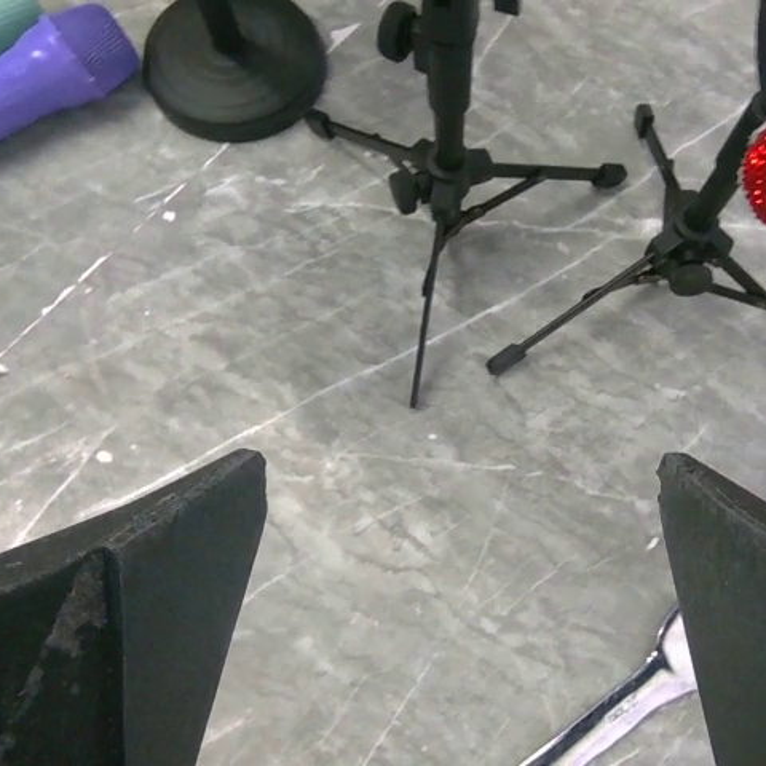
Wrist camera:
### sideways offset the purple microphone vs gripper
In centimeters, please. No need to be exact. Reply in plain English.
I'd say 23 centimetres to the left.

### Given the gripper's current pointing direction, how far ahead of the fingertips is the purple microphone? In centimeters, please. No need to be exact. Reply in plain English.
The purple microphone: 30 centimetres.

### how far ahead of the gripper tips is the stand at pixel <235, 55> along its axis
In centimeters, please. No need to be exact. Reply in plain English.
Estimated 34 centimetres.

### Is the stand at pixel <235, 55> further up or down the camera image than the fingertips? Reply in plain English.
The stand at pixel <235, 55> is further up in the camera image.

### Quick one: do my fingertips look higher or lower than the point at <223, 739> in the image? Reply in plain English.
The fingertips are higher in the image.

